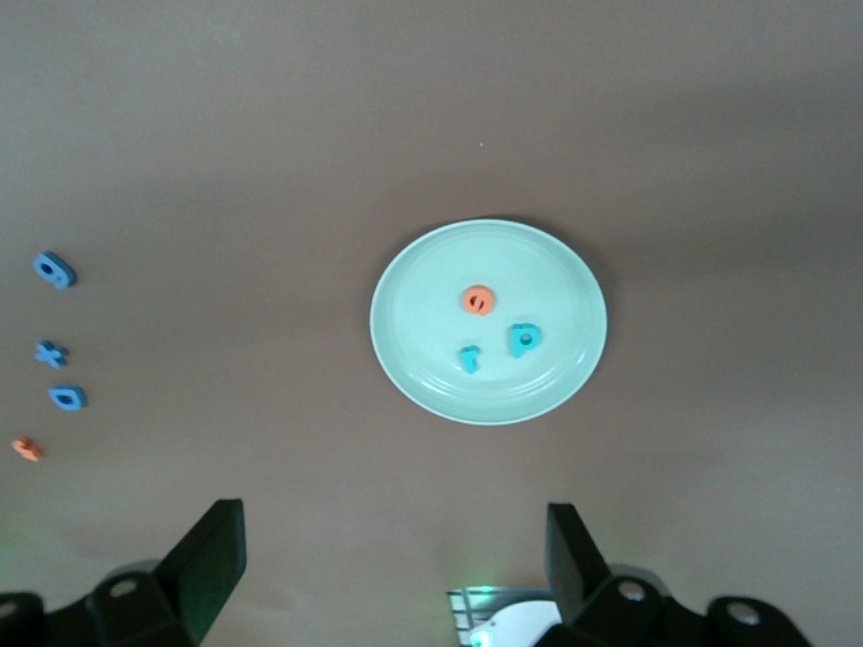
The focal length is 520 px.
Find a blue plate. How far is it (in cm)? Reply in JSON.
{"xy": [534, 349], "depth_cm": 46.8}
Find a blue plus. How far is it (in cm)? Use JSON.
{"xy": [49, 353], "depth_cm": 52.9}
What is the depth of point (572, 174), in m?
0.395
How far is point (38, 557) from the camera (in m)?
0.716
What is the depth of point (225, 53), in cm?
38.0
